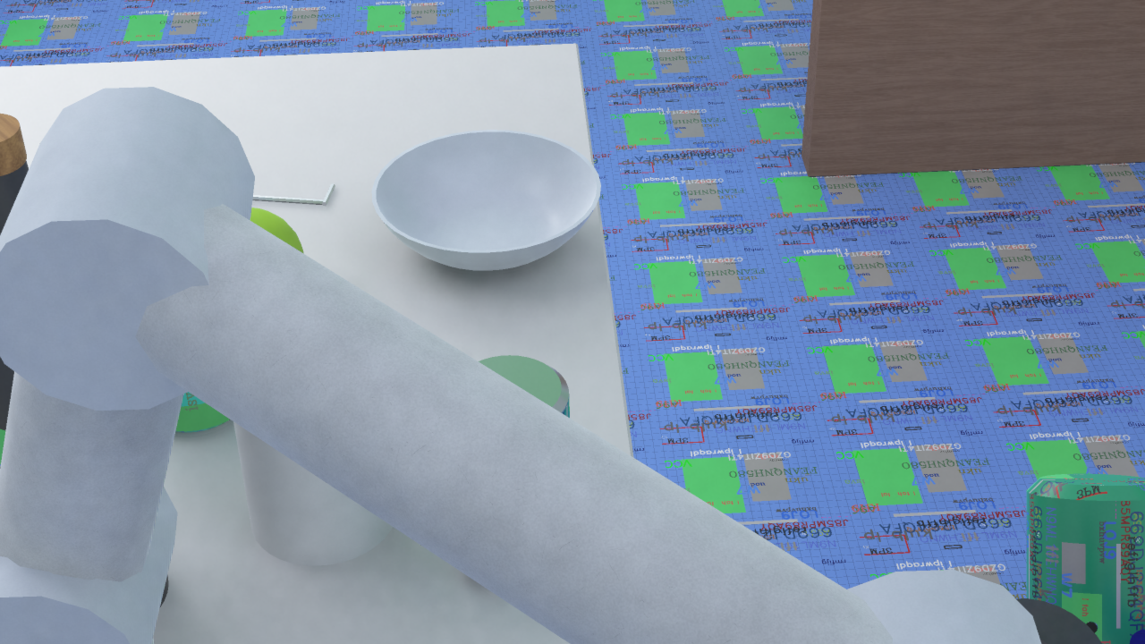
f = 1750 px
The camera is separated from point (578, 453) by 0.60 m.
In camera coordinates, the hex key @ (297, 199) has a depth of 1.31 m.
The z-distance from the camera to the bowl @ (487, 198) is 1.30 m.
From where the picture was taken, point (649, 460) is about 2.37 m away.
